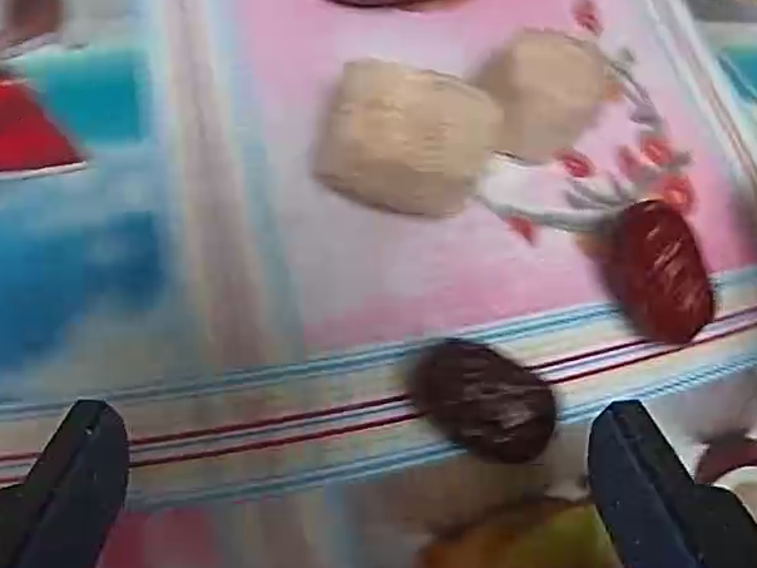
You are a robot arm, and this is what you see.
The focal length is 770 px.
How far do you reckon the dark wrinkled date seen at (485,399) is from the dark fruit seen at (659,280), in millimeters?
48 millimeters.
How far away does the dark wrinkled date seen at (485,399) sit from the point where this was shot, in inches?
5.6 inches.
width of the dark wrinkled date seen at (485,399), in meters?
0.019 meters.
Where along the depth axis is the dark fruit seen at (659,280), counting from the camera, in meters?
0.157 meters.
